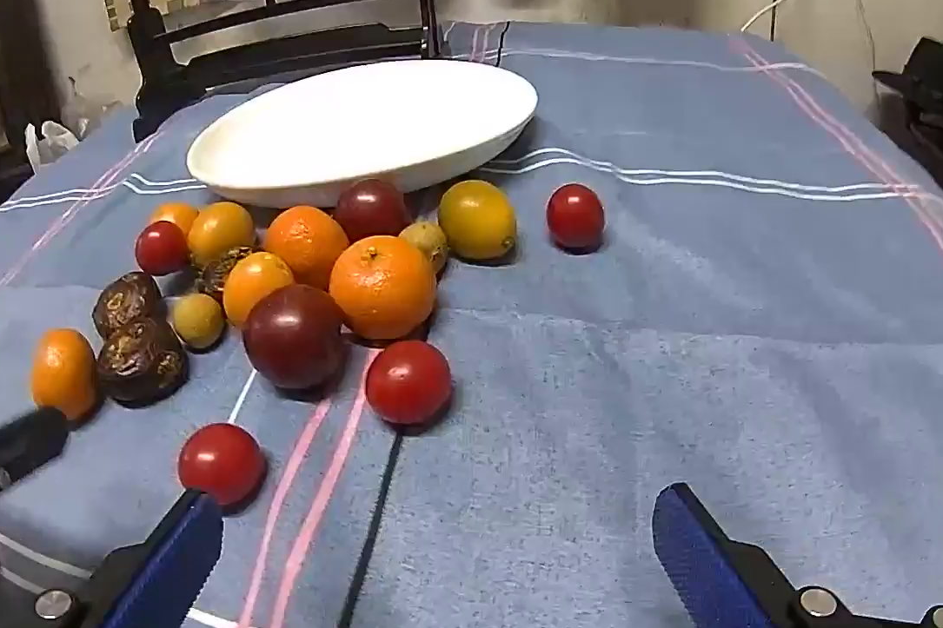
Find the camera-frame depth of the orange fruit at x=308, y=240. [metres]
The orange fruit at x=308, y=240 sits 0.236 m from the camera.
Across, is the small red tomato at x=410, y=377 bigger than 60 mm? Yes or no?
no
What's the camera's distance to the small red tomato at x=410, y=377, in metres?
The distance between the lens and the small red tomato at x=410, y=377 is 0.182 m.
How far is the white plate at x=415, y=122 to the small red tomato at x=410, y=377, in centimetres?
The white plate at x=415, y=122 and the small red tomato at x=410, y=377 are 28.6 cm apart.
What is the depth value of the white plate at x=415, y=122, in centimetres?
Relative to the camera, the white plate at x=415, y=122 sits at a depth of 40.0 cm.
